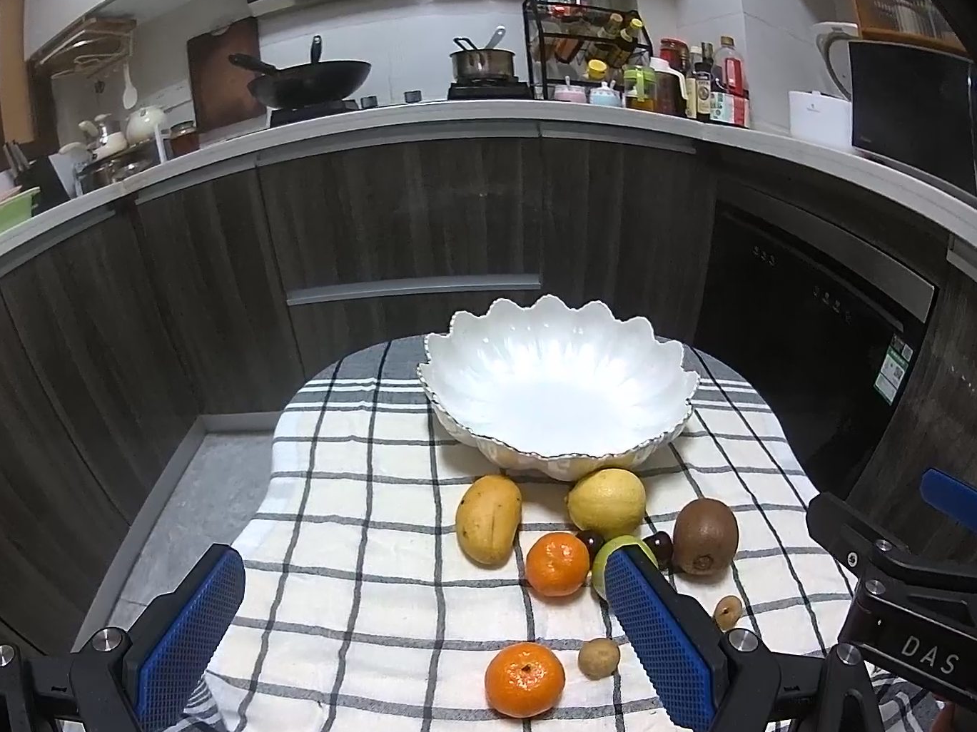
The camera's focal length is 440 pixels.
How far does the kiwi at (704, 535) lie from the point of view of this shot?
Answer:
10.2 in
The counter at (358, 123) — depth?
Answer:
27.4 in
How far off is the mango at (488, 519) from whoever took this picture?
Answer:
12.5 in
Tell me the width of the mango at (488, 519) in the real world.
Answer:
1.9 in
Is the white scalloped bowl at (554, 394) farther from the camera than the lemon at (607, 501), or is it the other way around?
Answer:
the white scalloped bowl
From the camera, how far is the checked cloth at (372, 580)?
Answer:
12.3 in
